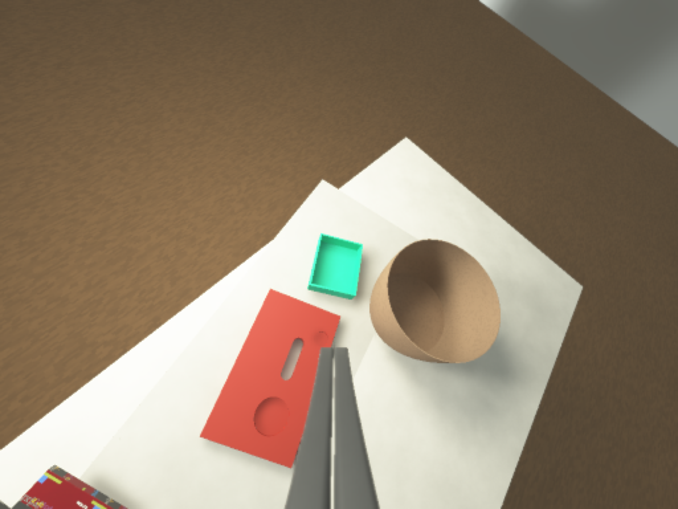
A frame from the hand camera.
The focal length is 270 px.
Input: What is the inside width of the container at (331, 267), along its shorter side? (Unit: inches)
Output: 2.9
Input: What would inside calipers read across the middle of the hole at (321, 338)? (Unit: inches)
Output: 0.9
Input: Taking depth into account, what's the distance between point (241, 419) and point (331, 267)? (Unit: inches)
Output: 10.1
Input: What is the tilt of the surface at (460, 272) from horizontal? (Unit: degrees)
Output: 85
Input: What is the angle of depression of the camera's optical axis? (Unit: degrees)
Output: 63
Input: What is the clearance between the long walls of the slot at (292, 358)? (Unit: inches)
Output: 0.7
